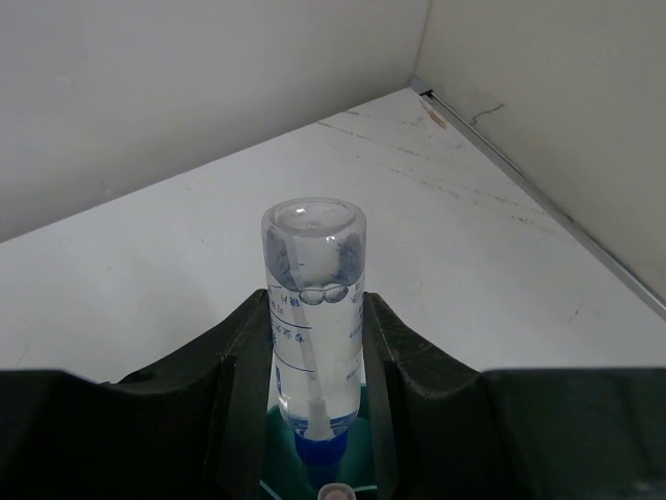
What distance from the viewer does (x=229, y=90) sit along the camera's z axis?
1.223 ft

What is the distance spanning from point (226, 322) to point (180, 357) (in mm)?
25

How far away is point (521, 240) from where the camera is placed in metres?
0.371

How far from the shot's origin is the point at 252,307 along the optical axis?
0.123m

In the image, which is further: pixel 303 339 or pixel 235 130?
pixel 235 130

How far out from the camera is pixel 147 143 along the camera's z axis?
36.3cm

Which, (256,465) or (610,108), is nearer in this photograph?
(256,465)

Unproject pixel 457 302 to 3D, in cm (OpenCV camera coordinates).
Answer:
(9.8, 3.8, 32.9)

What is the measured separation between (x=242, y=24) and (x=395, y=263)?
23.4 cm

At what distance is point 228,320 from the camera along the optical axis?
112 mm

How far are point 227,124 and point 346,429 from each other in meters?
0.335

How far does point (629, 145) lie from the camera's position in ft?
1.106

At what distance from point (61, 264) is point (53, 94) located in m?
0.123

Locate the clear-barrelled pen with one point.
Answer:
(312, 281)

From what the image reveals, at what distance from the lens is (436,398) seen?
0.043 m

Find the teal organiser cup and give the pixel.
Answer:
[279, 464]

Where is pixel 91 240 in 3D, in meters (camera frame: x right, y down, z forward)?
(-0.194, -0.012, 0.320)

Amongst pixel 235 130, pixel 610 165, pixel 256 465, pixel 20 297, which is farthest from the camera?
pixel 235 130

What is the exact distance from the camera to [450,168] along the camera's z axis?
408 millimetres
